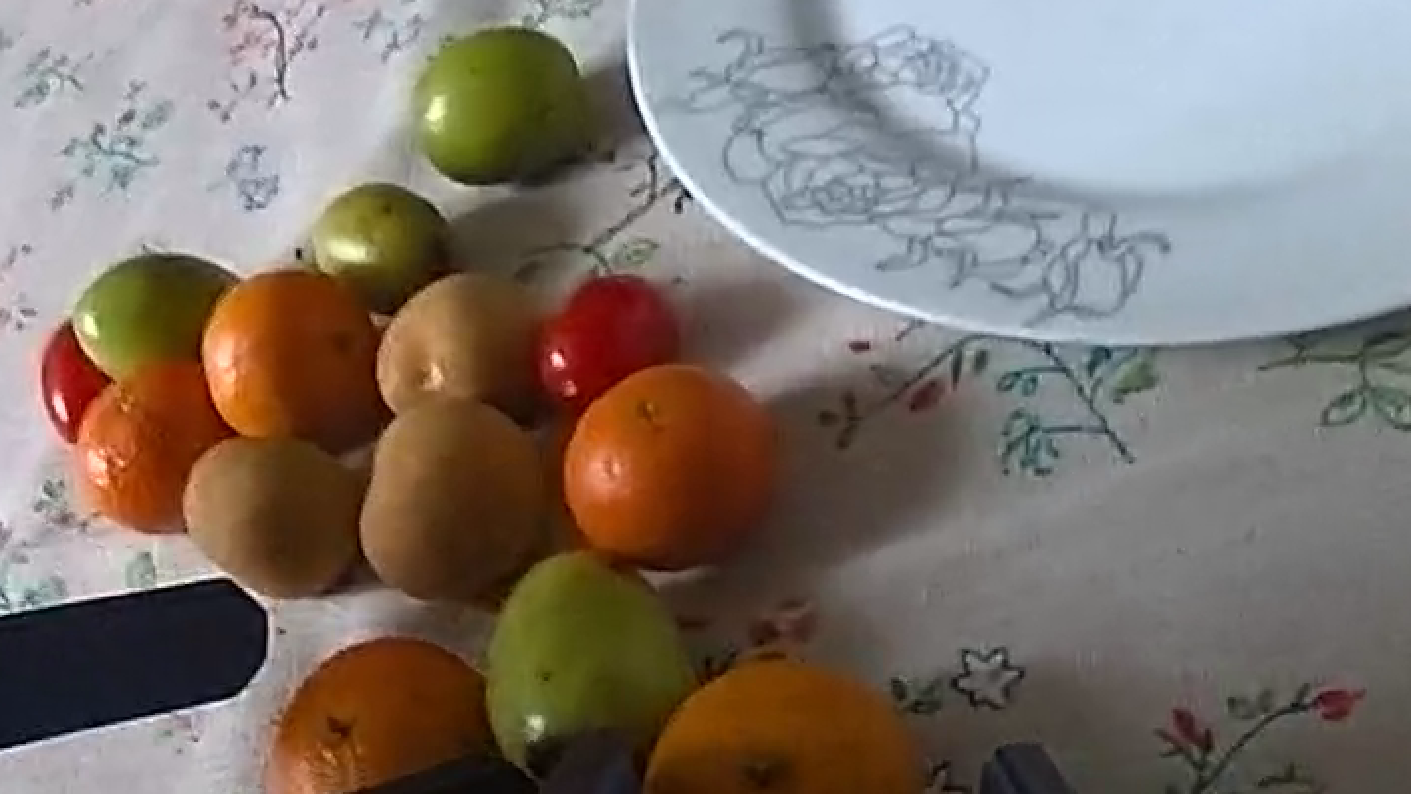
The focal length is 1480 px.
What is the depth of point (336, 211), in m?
0.26
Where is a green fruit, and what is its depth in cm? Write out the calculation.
Location: (582, 656)
Opposite edges: (480, 663), (686, 649)
Size in pixels = √((686 - 480)² + (663 - 649)²) = 206 px
Actual size ≈ 2.8 cm
Distance from the camera = focal length · actual size / size in pixels = 1480 · 2.8 / 206 = 20.1 cm
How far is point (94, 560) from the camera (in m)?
0.26
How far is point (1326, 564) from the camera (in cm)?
18.5
